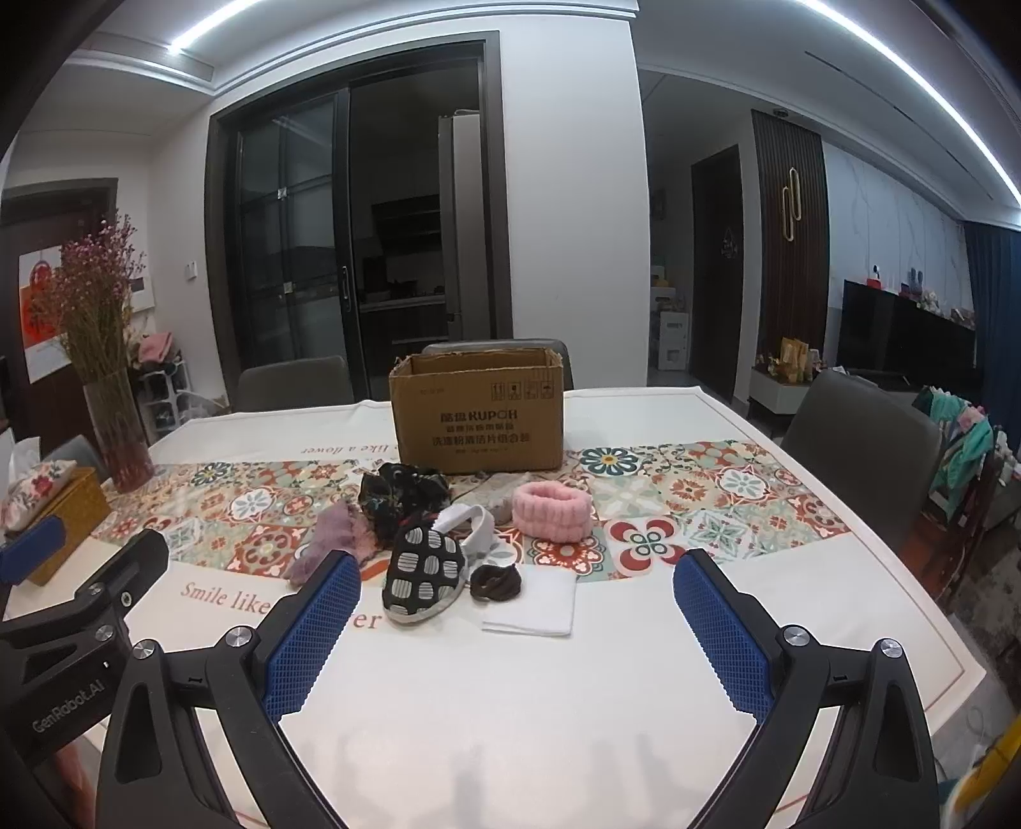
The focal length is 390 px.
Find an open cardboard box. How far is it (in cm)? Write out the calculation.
Location: (478, 412)
Edge pixels: (393, 415), (563, 408)
Size in the image = √((563 − 393)² + (415 − 408)²) = 170 px
Real size ≈ 22.9 cm
Distance from the camera = focal length × real size ÷ size in the image = 390 × 22.9 ÷ 170 = 52.5 cm
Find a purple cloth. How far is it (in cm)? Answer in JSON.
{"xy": [328, 536], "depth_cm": 39.3}
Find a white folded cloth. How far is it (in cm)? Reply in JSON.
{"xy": [536, 606], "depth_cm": 33.3}
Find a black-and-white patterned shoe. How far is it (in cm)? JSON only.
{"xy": [424, 568], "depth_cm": 32.4}
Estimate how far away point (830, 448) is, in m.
0.54
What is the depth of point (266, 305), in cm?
164.6
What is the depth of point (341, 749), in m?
0.20
